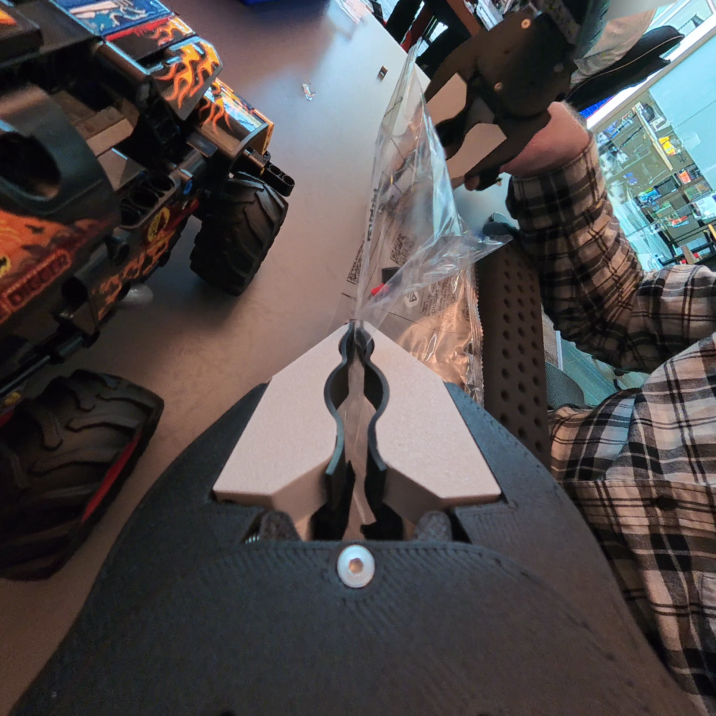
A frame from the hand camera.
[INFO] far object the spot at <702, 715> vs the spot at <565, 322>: The spot at <565, 322>.
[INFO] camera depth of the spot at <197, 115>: 97 mm.
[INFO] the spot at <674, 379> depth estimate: 294 mm.
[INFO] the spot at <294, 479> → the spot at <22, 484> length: 62 mm.
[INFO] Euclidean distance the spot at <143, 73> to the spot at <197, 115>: 41 mm.
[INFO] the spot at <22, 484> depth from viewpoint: 68 mm.
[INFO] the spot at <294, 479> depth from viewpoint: 67 mm.
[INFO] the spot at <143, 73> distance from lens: 62 mm.
